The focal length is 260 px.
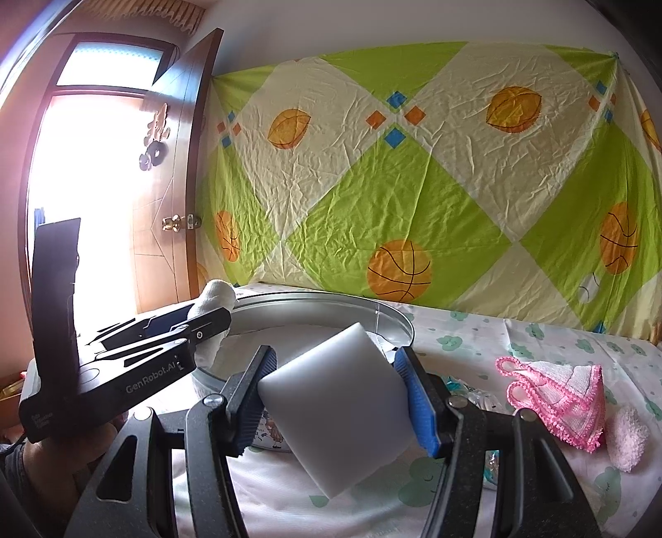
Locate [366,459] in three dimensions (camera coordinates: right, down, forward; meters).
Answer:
(0.013, 0.067, 0.081)

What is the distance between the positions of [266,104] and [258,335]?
0.67m

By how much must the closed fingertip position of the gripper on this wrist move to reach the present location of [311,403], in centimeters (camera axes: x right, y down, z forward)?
(-0.9, 0.7, -4.2)

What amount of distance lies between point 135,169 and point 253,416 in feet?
5.03

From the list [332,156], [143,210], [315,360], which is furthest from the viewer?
[143,210]

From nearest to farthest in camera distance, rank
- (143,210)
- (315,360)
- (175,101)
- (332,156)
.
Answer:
(315,360) → (332,156) → (175,101) → (143,210)

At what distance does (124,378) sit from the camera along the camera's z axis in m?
0.08

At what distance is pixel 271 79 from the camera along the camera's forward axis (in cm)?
57.7

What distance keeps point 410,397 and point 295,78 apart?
2.592 feet

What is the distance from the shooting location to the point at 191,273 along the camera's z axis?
0.84m

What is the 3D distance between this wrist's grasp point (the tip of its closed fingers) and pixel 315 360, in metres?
0.03

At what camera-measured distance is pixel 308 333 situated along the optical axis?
39.6 cm

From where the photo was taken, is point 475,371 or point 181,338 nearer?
point 181,338

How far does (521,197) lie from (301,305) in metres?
0.47

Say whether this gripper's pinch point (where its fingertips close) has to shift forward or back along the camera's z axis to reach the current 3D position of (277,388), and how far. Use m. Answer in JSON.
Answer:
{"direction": "back", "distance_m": 0.041}

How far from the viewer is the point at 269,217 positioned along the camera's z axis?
672 millimetres

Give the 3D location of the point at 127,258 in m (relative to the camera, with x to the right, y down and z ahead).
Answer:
(-1.253, -0.162, 1.162)

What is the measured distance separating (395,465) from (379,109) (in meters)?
0.62

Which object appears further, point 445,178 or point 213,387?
point 445,178

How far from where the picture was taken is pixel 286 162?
2.006 ft

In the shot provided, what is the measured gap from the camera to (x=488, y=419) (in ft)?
0.21

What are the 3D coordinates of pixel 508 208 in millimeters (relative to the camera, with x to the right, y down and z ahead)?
(344, -151, 398)

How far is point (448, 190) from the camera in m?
0.45

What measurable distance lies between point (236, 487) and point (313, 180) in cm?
60.9

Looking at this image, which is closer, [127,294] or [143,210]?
[143,210]

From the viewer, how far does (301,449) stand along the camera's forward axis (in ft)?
0.27

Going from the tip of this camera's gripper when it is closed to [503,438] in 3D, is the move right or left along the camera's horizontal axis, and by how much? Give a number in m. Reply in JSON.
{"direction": "right", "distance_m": 0.053}
